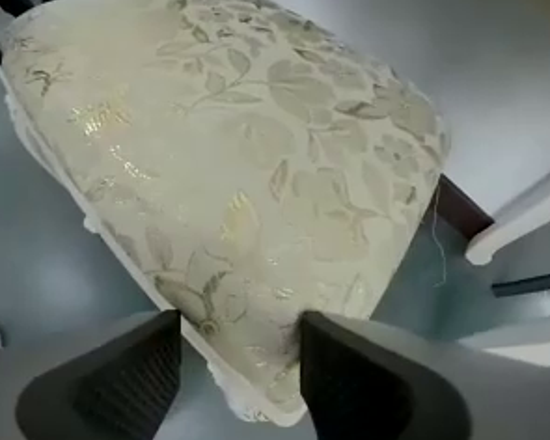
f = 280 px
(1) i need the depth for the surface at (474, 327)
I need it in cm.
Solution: 61.8 centimetres
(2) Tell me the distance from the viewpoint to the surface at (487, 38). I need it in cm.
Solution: 42.7 centimetres
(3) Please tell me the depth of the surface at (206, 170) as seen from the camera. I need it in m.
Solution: 0.114 metres
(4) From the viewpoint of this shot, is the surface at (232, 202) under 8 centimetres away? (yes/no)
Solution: no
